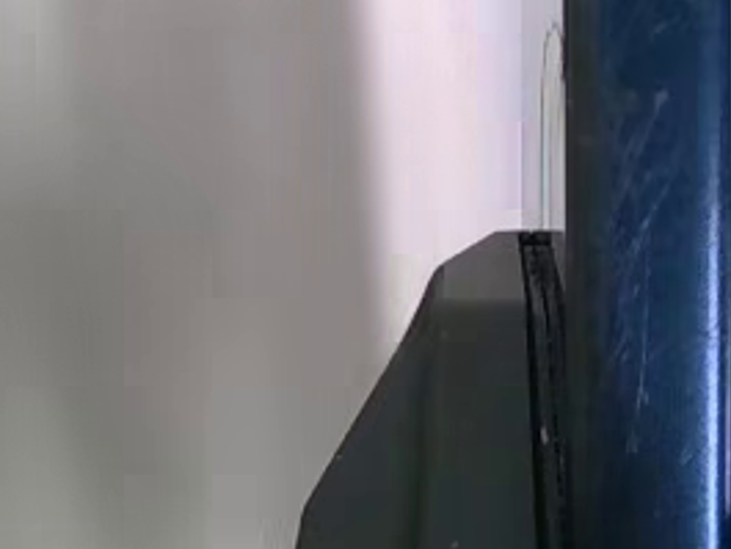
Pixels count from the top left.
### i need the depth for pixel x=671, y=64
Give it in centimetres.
Roughly 5.8 cm from the viewpoint.

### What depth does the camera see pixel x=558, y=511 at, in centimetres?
6.4 cm from the camera.

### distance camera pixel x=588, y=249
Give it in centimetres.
5.9 cm, roughly.

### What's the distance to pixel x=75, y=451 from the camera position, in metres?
Around 0.127 m.

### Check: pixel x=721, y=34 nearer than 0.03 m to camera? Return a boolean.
False

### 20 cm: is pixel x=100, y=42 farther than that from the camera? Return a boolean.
False

